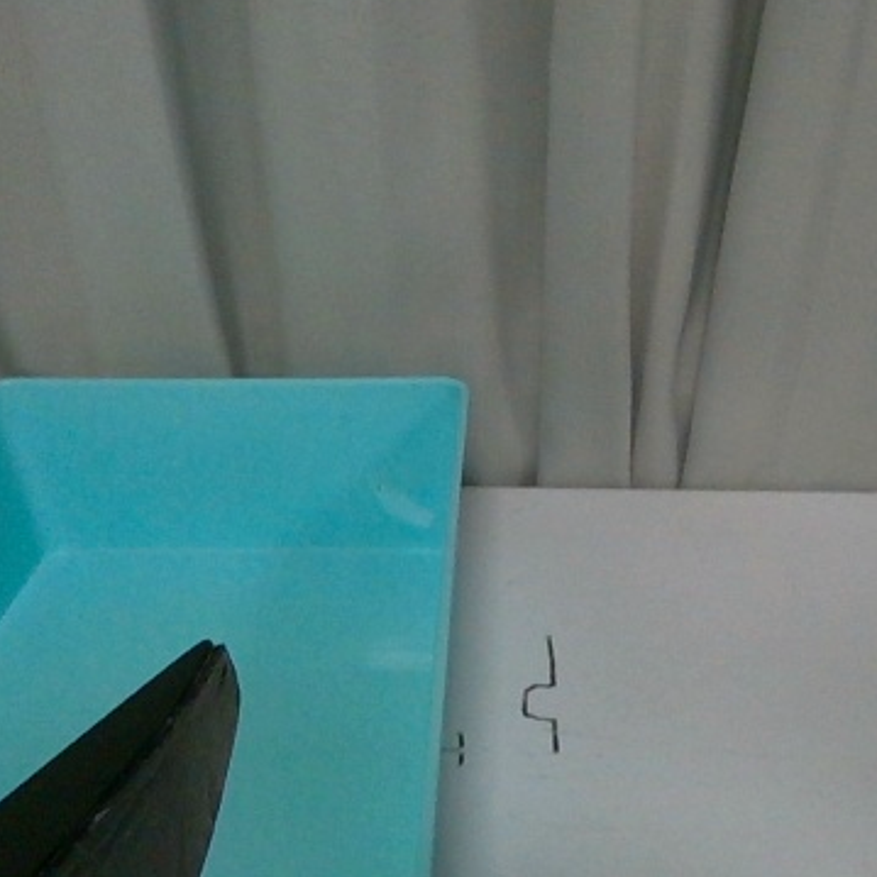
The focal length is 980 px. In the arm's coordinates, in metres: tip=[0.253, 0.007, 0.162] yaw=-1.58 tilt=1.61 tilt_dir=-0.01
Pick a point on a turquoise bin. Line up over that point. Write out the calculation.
Turquoise bin: at (64, 651)
Going straight down, the gripper lands: below the image
Error right in the image ≈ -0.222 m
Error up in the image ≈ 0.282 m
Image right, in the arm's axes = (cos(yaw), sin(yaw)) = (cos(-1.58), sin(-1.58)) = (-0.009, -1.000)
Image up, in the arm's axes = (-sin(yaw), cos(yaw)) = (1.000, -0.009)
Move = error right * image right + error up * image up = -0.222 * (-0.009, -1.000) + 0.282 * (1.000, -0.009) = (0.284, 0.219) m
New position = tip + move = (0.253, 0.007) + (0.284, 0.219) = (0.537, 0.226) m
Distance to move = sqrt(0.284^2 + 0.219^2) = 0.359 m
Lined up before moving (within 0.02 m)? 0.359 >= 0.02, so no
